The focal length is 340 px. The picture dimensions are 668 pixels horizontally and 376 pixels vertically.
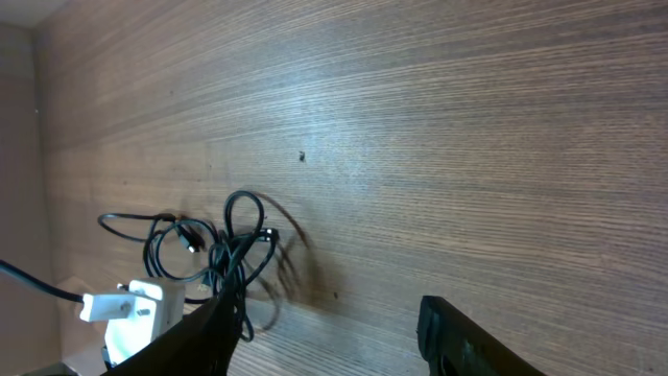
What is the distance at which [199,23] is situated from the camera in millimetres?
422

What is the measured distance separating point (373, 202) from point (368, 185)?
1.6 centimetres

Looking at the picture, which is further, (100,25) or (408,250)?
(100,25)

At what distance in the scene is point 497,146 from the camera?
246 mm

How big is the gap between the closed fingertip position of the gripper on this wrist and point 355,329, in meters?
0.26

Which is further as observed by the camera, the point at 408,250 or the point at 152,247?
the point at 152,247

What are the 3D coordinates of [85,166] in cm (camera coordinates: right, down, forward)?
(-47.5, -4.0, 64.8)

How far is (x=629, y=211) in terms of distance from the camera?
0.21 m

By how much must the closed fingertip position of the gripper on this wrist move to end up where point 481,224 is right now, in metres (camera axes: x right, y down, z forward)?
(0.115, -0.007, 0.162)

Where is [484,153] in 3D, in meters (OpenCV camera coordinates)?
(0.115, -0.025, 0.251)

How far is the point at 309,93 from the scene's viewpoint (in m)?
0.34

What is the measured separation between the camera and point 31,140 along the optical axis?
2.500 feet

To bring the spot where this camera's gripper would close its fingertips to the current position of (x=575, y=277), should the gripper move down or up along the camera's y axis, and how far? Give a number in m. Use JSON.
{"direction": "down", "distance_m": 0.026}

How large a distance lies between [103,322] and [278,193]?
55.2 cm

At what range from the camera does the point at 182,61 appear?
449mm

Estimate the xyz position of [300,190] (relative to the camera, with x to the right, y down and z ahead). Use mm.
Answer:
(-32, 4, 354)

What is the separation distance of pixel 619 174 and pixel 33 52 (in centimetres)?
104.7

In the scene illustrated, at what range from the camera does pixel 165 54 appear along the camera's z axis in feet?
1.54

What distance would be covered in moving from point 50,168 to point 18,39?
11.35 inches

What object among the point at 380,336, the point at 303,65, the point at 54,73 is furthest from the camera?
the point at 54,73

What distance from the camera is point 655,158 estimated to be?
0.652 feet

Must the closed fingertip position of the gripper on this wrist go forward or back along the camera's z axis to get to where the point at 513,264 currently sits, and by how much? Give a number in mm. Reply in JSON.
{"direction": "forward", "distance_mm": 152}

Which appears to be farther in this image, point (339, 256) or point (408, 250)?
point (339, 256)

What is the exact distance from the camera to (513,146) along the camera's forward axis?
0.789 ft

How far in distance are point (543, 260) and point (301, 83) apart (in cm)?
26.0

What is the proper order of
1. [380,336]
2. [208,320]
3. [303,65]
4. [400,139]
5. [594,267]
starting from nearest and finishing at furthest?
[208,320] < [594,267] < [400,139] < [380,336] < [303,65]

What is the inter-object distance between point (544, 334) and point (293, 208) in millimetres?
241
